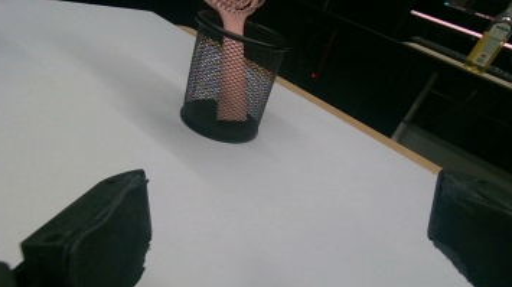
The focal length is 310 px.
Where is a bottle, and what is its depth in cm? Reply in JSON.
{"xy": [502, 26], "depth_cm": 102.2}
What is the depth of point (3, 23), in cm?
36.7
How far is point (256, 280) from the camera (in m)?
0.18
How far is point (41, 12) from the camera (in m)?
0.43
